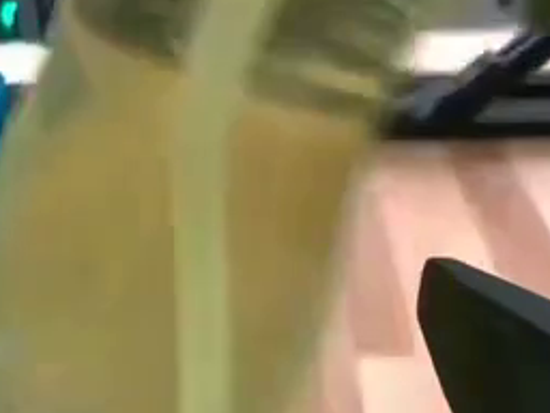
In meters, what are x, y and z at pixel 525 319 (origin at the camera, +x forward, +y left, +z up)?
(0.092, -0.030, -0.013)

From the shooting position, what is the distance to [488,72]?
0.533 meters

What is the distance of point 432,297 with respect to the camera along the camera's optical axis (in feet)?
0.370

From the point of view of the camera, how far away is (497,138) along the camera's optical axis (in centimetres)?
56.0

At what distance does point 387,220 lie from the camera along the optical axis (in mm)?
481

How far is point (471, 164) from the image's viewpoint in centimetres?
53.4

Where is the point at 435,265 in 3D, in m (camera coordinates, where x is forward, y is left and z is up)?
(0.113, -0.024, -0.009)

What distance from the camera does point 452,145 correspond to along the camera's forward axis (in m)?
0.554

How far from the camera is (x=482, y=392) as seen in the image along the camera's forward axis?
10.0 centimetres

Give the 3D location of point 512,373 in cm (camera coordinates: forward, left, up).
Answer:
(9.4, -2.9, -2.0)

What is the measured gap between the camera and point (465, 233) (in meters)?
0.473

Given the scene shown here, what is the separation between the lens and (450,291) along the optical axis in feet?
0.351
